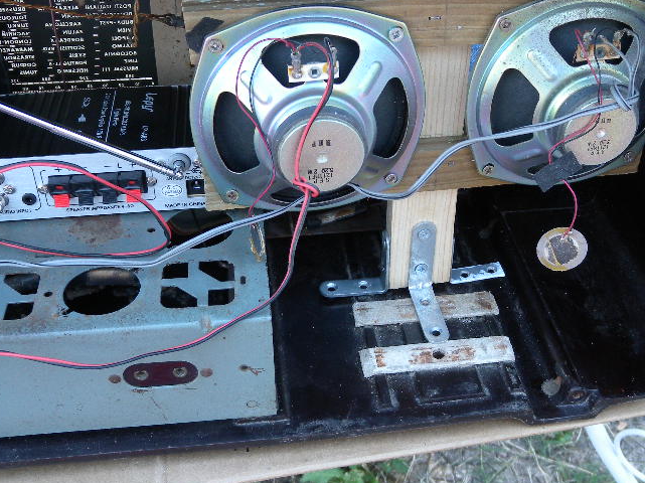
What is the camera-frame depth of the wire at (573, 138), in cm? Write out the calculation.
Edges: (360, 195), (638, 100)
True span parallel to the image plane ≈ 15.3 cm
Span in pixels = √((638 - 360)² + (195 - 100)²) = 294 px
Focal length ≈ 830 px
Distance = focal length × true span / span in pixels = 830 × 15.3 / 294 = 43.2 cm
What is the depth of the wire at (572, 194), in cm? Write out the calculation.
Edges: (593, 46), (566, 240)
True span parallel to the image plane ≈ 10.2 cm
Span in pixels = √((593 - 566)² + (240 - 46)²) = 196 px
Distance = focal length × true span / span in pixels = 830 × 10.2 / 196 = 43.2 cm
